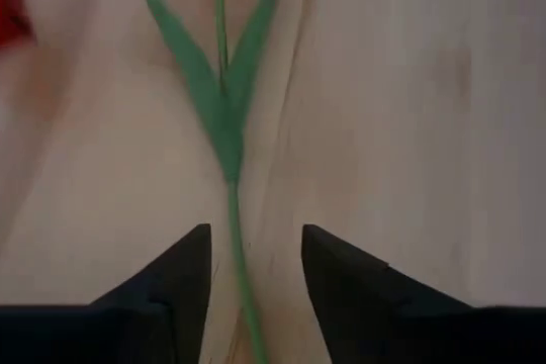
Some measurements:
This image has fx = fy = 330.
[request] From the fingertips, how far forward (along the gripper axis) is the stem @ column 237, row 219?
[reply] Estimated 1.8 in.
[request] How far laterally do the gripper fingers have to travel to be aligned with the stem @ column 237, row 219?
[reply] About 0.3 in to the left, I think.
